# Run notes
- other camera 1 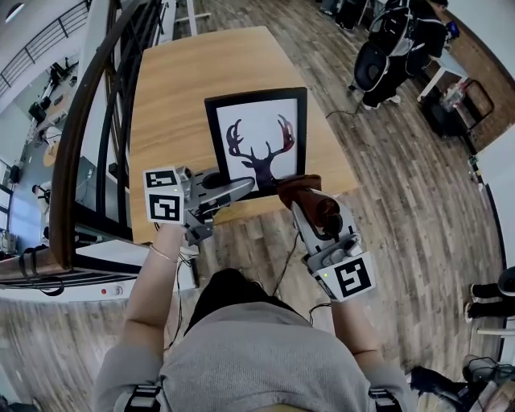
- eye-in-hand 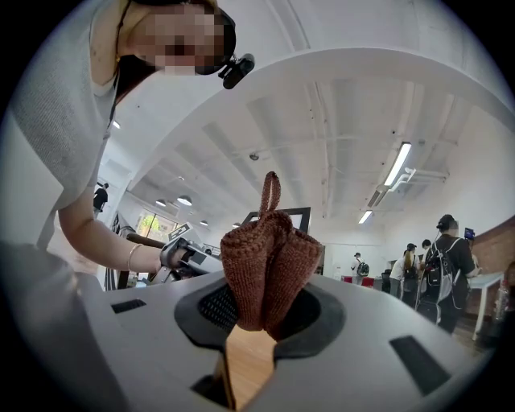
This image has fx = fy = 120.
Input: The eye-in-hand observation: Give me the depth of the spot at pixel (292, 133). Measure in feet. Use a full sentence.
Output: The estimated depth of the spot at pixel (292, 133) from the camera is 8.0ft.
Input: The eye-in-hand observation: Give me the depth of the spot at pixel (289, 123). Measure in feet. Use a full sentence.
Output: The estimated depth of the spot at pixel (289, 123) from the camera is 7.3ft.
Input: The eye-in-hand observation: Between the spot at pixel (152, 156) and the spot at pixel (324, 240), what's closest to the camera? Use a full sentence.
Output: Comparing how far the spot at pixel (152, 156) and the spot at pixel (324, 240) are from the camera, the nearer is the spot at pixel (152, 156).
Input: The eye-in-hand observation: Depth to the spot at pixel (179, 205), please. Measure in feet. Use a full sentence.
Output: The range from the camera to the spot at pixel (179, 205) is 22.4ft.
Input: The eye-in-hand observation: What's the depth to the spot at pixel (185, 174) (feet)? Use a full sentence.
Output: The camera sees the spot at pixel (185, 174) at a depth of 15.5ft.
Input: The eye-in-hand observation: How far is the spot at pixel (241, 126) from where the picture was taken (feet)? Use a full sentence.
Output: Relative to the camera, the spot at pixel (241, 126) sits at a depth of 8.3ft.
